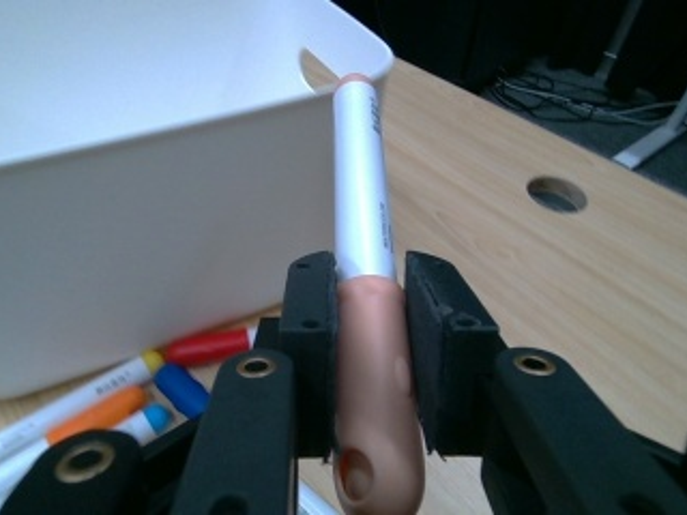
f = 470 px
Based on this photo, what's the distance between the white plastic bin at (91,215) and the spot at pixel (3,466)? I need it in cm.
13.2

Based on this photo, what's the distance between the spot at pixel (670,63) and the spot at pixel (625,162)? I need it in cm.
59.5

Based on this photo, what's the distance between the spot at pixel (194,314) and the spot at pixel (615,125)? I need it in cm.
192.9

